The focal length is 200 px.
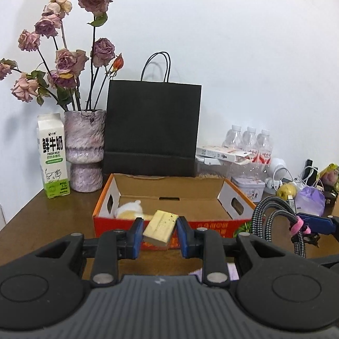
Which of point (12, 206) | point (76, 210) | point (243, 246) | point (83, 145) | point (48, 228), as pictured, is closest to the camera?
point (243, 246)

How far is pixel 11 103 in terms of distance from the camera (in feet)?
1.731

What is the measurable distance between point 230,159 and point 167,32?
0.457 metres

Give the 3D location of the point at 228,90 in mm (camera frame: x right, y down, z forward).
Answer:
(203, -270, 609)

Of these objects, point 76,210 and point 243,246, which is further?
point 76,210

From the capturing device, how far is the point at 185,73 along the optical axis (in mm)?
581

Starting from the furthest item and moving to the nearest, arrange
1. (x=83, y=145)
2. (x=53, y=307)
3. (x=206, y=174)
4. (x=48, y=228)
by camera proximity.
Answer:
(x=206, y=174) → (x=83, y=145) → (x=48, y=228) → (x=53, y=307)

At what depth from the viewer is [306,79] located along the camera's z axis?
60.8 centimetres

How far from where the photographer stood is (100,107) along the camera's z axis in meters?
0.589

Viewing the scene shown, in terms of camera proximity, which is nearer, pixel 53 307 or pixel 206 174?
pixel 53 307

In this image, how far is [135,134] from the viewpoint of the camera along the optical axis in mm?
516

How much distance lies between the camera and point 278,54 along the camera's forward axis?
0.573 m

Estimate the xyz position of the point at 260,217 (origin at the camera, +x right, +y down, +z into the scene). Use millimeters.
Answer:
(84, 43, 161)

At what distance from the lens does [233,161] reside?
0.518 meters

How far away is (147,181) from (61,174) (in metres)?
0.249

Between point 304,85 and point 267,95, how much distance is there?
0.217 m

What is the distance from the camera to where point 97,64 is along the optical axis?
390 millimetres

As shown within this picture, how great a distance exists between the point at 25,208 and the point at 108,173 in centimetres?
26.4

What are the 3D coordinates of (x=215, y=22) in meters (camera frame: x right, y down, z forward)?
(0.168, -0.519, 0.527)

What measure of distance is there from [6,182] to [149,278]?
881 millimetres

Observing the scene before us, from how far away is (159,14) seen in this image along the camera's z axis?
50.6 centimetres

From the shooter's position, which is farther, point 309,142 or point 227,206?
point 309,142

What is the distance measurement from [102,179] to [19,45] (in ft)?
1.568
